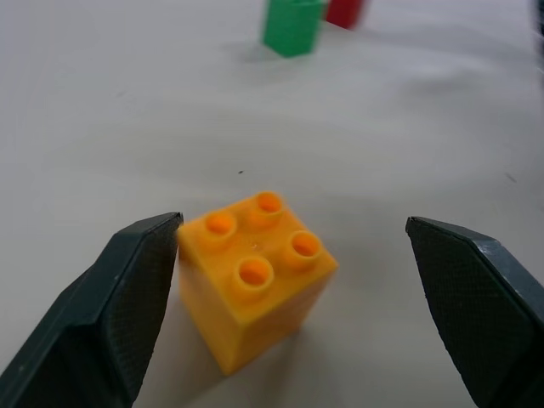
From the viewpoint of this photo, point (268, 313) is 8.0 cm away.
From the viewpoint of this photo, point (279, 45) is 23.6 cm away.
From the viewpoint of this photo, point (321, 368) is 9.7 cm away.
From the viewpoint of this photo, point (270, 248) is 9.1 cm away.
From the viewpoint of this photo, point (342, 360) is 9.7 cm away.
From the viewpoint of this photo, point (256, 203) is 9.7 cm away.
